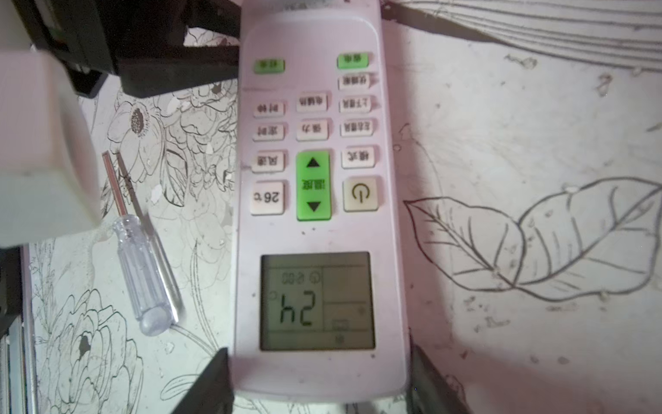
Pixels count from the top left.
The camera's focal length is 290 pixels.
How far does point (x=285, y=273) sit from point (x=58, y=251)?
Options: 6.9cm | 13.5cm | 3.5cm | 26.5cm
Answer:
26.5cm
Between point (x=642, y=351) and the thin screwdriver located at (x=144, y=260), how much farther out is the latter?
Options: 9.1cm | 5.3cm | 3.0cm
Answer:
9.1cm
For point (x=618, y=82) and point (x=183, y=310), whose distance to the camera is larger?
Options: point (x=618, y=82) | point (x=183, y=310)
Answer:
point (x=183, y=310)
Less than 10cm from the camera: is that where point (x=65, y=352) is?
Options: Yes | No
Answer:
No
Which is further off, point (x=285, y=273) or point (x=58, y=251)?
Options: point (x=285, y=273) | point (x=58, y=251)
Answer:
point (x=58, y=251)
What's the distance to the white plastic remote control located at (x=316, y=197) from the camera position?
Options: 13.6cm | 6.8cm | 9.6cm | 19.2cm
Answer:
9.6cm
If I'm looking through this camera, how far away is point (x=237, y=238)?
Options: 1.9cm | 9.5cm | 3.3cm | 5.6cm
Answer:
9.5cm
